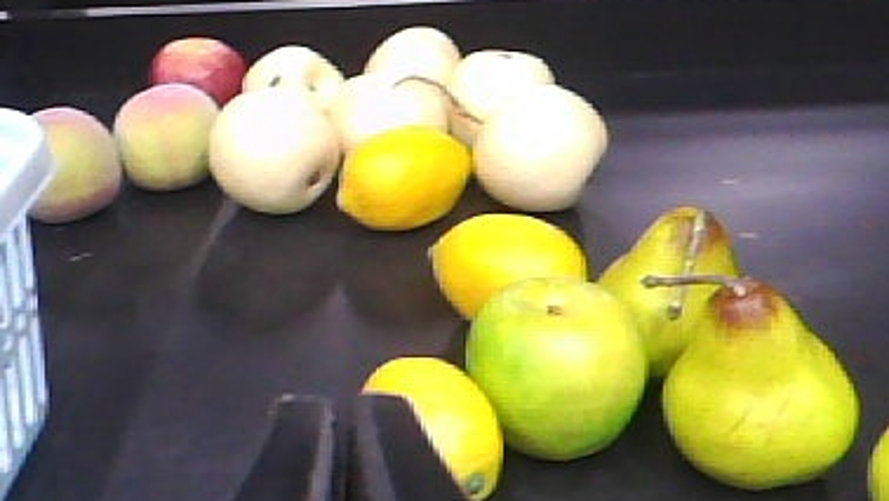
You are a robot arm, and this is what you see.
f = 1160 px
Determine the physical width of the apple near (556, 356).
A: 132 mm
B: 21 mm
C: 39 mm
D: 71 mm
D
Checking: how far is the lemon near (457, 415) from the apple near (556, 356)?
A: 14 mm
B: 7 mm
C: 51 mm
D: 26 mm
C
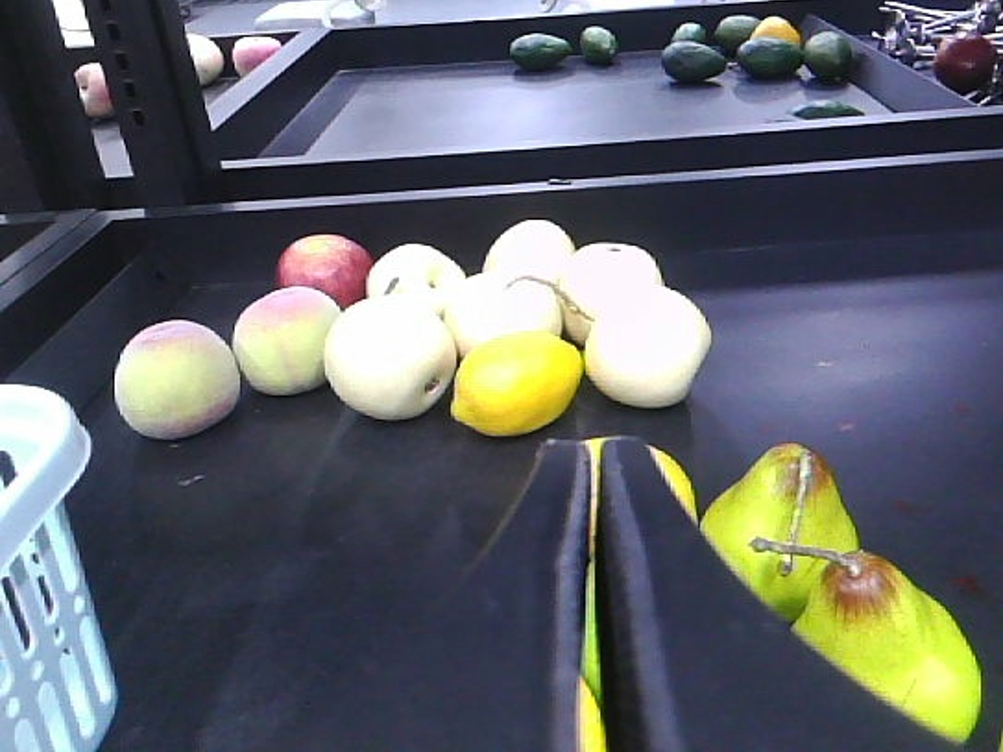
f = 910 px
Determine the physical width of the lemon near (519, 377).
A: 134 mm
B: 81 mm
B
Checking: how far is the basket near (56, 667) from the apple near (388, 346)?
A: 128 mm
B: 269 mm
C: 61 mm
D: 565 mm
B
